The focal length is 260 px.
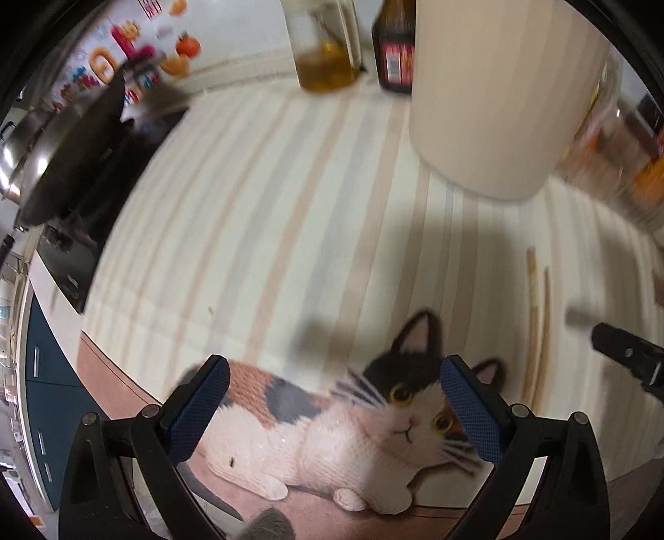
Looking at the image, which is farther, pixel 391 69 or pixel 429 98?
pixel 391 69

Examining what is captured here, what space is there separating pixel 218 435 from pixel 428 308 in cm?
19.0

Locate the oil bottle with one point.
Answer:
(328,50)

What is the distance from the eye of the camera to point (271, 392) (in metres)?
0.168

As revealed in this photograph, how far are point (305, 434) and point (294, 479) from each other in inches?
1.60

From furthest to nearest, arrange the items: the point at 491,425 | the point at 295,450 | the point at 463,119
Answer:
1. the point at 295,450
2. the point at 463,119
3. the point at 491,425

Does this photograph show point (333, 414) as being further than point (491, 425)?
Yes

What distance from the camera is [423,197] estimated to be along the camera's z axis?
0.638ft

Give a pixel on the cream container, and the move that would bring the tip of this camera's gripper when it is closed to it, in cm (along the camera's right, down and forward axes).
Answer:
(498, 96), offset (9.8, -14.5, -3.4)

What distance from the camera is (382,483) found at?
13.6 cm

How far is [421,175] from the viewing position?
20.1 cm

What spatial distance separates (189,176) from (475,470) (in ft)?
1.322

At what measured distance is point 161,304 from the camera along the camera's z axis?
0.676ft

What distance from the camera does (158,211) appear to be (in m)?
0.245

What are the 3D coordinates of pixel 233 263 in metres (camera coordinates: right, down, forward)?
(-0.085, -0.016, 0.204)

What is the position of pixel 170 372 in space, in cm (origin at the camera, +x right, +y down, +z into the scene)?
(-14.6, 8.1, 18.5)

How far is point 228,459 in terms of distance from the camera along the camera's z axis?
0.156m

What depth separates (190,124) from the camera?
295 mm

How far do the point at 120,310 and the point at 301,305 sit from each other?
22.3 centimetres
